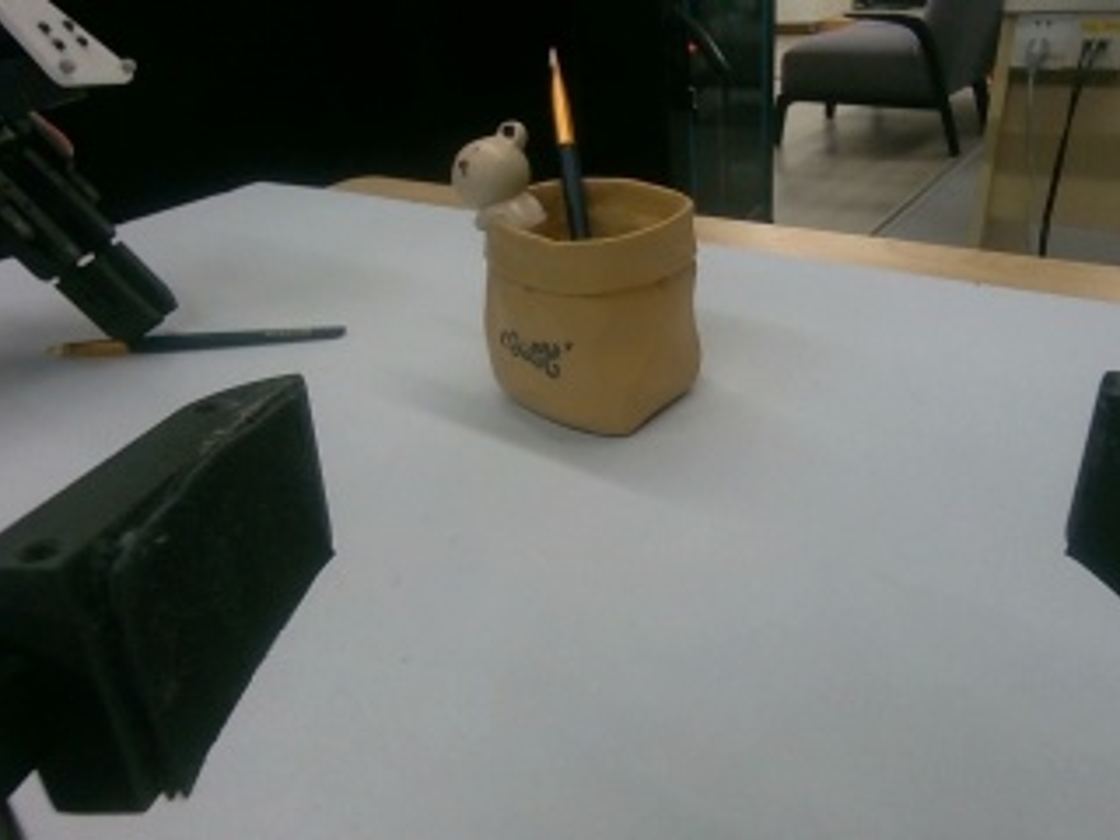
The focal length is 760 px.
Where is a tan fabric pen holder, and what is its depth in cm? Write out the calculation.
Position in the image: (593, 334)
Edge pixels: (484, 308), (694, 308)
Size in the image = 694 - 484 = 210 px
Physical size: about 7.9 cm
Distance = focal length * physical size / size in the image = 760 * 7.9 / 210 = 28.6 cm
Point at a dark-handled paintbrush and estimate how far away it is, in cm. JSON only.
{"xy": [222, 341], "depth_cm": 37.9}
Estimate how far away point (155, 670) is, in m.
0.061
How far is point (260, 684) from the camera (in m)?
0.201
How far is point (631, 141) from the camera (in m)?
1.538
